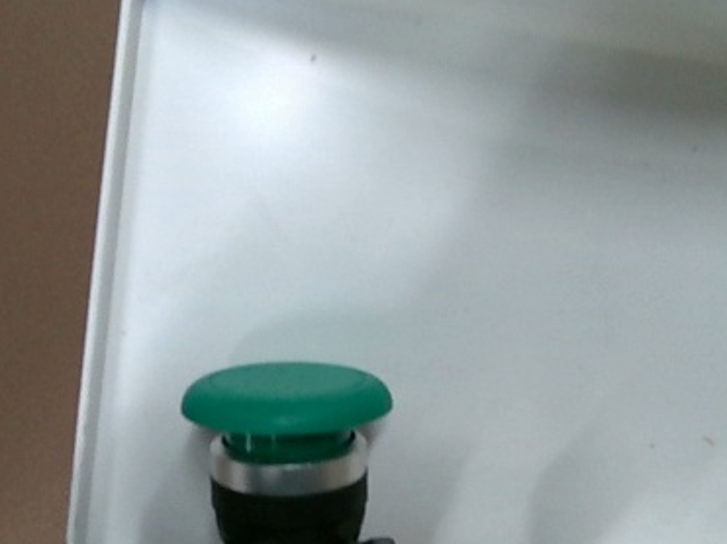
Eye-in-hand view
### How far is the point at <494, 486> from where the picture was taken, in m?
It's about 0.173 meters away.

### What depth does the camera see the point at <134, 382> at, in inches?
Approximately 6.6 inches.

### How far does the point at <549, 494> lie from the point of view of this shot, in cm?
It's roughly 17.4 centimeters from the lens.

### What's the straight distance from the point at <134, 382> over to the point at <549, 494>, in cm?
Roughly 9.9 centimeters.

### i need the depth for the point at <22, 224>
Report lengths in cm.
23.9 centimeters from the camera.

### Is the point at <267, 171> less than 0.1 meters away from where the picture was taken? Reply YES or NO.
NO.

